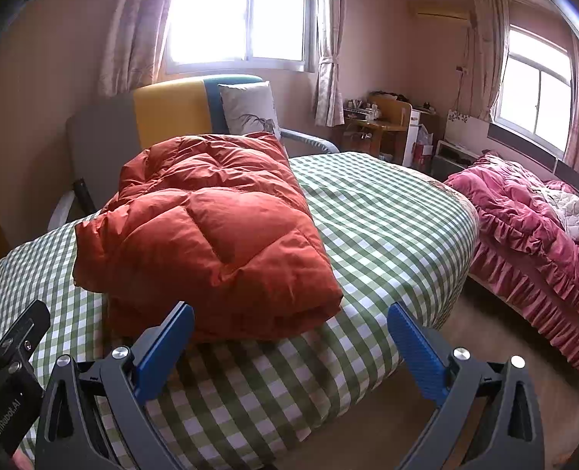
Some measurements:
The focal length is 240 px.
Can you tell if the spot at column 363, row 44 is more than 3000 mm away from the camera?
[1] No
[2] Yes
1

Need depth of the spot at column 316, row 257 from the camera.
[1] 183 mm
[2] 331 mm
1

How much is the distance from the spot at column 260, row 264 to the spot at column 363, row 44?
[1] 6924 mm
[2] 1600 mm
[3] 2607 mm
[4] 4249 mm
3

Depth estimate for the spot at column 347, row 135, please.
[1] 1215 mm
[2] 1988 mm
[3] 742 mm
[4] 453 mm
2

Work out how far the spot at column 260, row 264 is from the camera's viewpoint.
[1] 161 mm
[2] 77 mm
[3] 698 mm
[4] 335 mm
1

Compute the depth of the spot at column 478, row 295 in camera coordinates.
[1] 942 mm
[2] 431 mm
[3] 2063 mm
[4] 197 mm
1

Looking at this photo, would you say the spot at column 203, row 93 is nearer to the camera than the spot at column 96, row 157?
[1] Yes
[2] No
2

